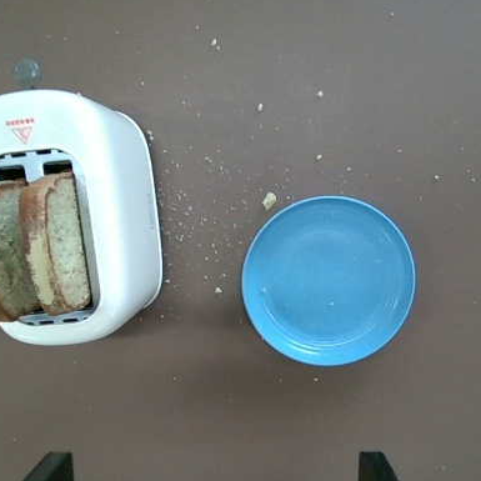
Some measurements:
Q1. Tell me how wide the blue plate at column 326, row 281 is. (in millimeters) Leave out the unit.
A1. 199

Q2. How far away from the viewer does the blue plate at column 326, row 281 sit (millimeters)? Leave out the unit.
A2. 572

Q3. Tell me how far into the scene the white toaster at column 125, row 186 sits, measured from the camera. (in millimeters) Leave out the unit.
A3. 443

